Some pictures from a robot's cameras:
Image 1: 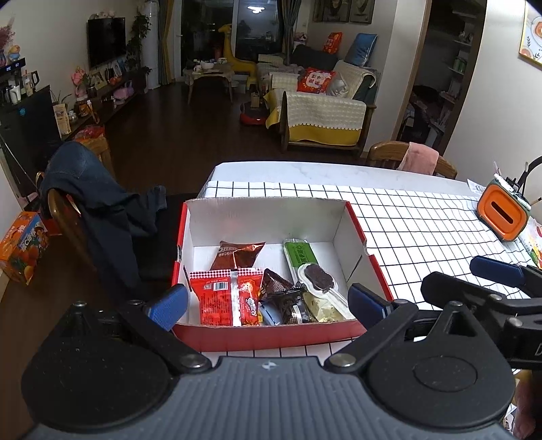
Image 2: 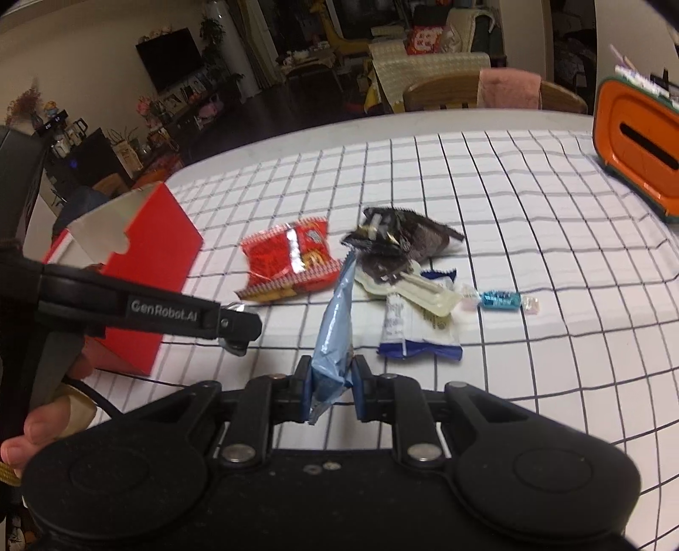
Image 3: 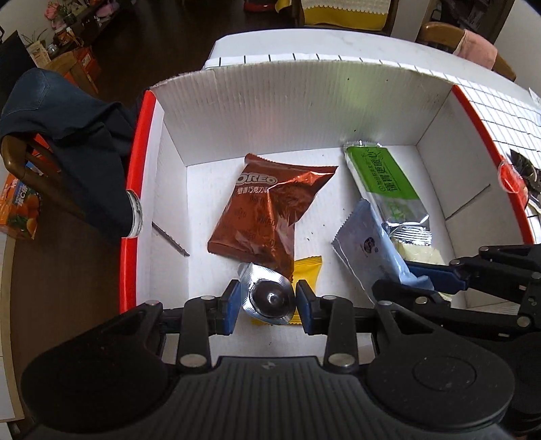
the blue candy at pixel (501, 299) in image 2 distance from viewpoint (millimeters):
227
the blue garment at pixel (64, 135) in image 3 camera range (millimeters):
405
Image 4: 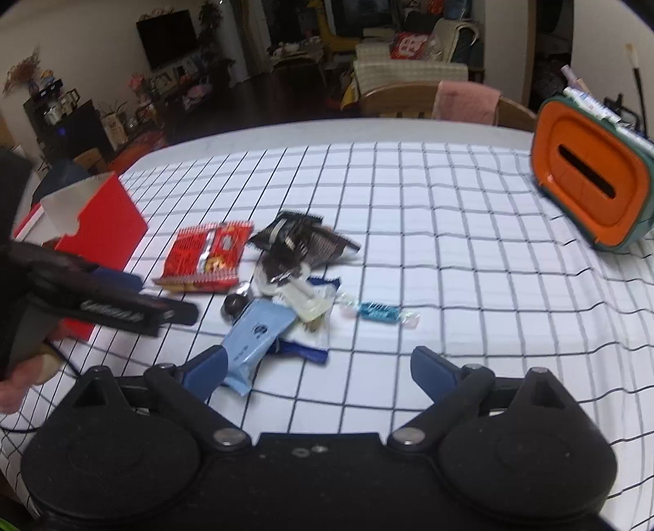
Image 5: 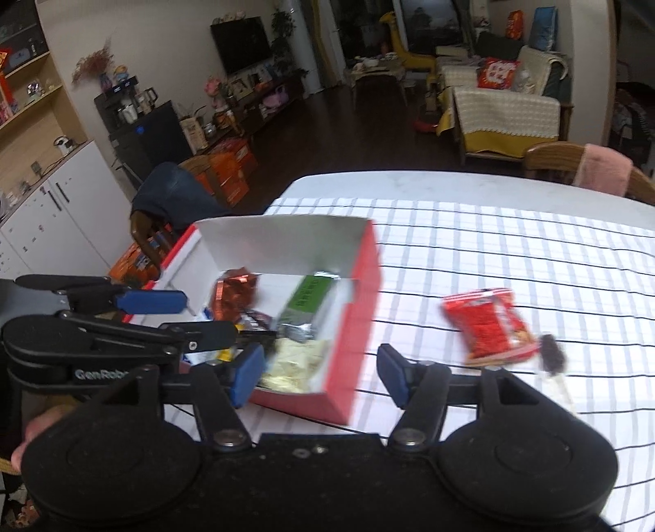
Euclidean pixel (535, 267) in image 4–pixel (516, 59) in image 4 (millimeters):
1959
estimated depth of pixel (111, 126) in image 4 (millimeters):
1868
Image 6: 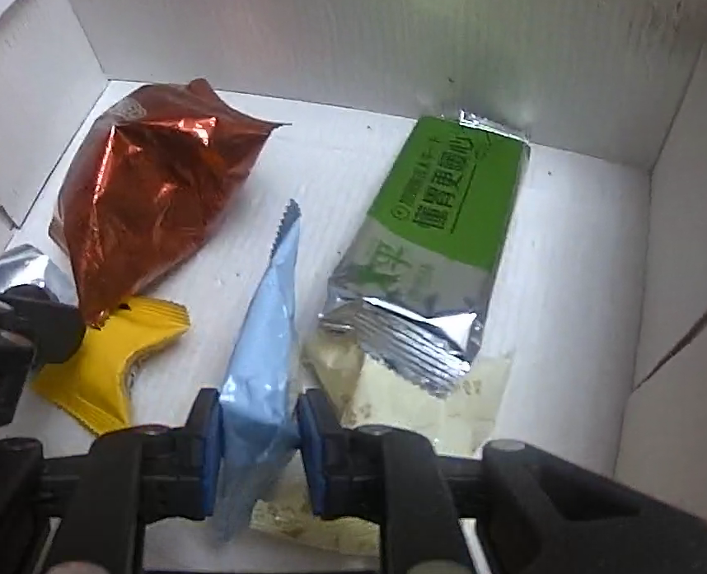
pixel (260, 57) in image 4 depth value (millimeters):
3673
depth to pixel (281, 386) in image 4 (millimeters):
234
